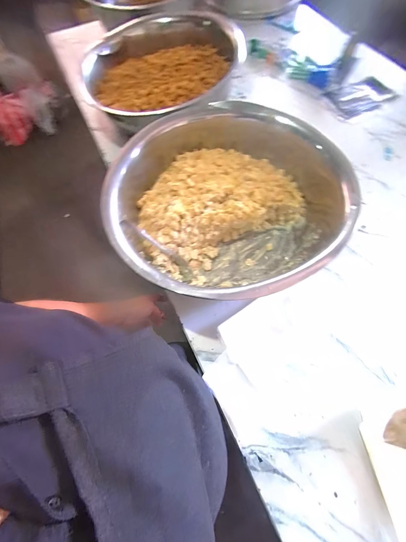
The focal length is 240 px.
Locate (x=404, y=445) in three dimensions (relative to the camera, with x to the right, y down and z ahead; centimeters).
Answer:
(30.8, 26.6, 36.5)

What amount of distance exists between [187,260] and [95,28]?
164.6 centimetres

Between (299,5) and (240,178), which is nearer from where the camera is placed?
(240,178)

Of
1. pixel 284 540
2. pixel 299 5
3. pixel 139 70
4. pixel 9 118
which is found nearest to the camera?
pixel 284 540

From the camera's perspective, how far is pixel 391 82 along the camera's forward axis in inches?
43.39

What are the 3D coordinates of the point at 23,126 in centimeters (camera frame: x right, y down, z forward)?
(-141.4, -114.0, 188.4)

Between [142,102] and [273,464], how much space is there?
3.496 feet

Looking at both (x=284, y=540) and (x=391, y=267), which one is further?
(x=391, y=267)

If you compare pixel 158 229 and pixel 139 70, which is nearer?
pixel 158 229

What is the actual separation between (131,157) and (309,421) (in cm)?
71.7

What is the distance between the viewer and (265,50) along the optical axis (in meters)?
1.042

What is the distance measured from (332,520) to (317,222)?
1.999ft

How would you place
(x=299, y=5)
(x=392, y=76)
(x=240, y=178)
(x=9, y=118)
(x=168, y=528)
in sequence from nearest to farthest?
(x=168, y=528), (x=240, y=178), (x=392, y=76), (x=299, y=5), (x=9, y=118)

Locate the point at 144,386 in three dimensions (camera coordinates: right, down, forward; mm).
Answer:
(-52, 103, 213)

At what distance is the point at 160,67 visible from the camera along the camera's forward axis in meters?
0.855

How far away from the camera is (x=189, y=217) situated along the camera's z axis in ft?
1.927

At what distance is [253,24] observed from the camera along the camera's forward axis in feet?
4.145

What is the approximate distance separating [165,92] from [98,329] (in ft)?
2.846

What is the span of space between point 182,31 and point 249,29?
566 millimetres

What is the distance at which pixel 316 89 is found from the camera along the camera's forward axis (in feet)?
3.221

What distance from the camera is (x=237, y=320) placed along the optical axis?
573 millimetres

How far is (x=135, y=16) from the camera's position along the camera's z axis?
0.959 metres

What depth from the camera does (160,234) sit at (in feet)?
1.946
